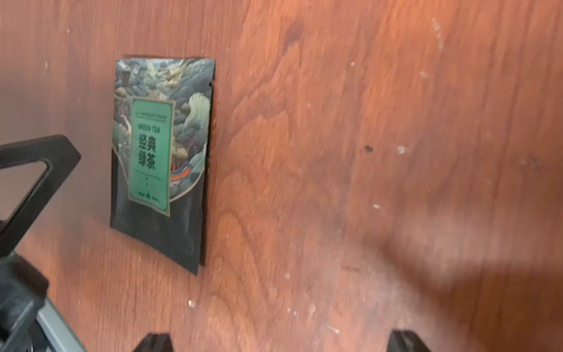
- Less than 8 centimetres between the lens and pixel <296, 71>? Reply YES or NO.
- NO
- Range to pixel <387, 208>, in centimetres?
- approximately 11.7 centimetres
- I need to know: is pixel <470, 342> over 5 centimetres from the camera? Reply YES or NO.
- YES
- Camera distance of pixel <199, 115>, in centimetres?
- approximately 16.8 centimetres
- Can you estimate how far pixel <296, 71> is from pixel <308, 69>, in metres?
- approximately 0.005 metres
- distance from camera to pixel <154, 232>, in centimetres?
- approximately 19.8 centimetres
